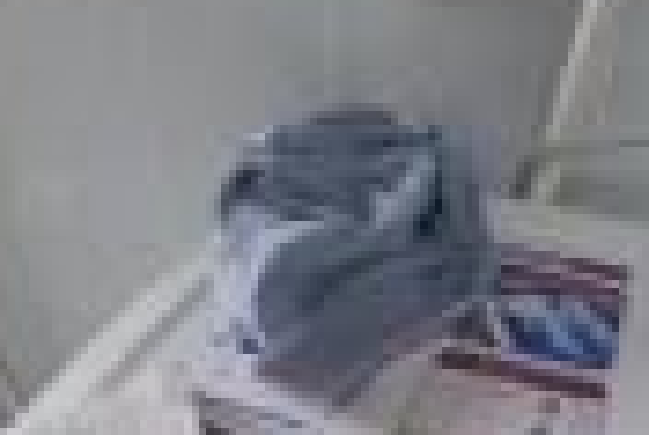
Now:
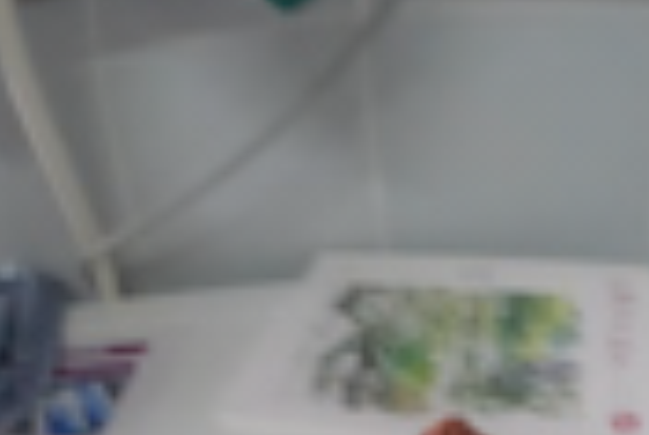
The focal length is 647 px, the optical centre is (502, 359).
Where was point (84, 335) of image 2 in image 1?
[522, 235]
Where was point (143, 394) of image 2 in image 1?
out of view
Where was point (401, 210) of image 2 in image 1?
out of view
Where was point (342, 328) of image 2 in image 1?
out of view
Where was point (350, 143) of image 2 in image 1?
out of view
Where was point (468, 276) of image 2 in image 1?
out of view
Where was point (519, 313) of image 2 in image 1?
out of view
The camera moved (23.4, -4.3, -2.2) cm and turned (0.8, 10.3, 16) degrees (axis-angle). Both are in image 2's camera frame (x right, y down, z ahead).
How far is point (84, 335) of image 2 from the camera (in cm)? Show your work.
Match in image 1: (522, 235)
Lens distortion: too large to triangulate
Depth by eye: about 40.8 cm
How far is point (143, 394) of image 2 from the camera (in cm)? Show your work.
Match in image 1: out of view, so can't triangulate
Depth by eye: about 35.4 cm
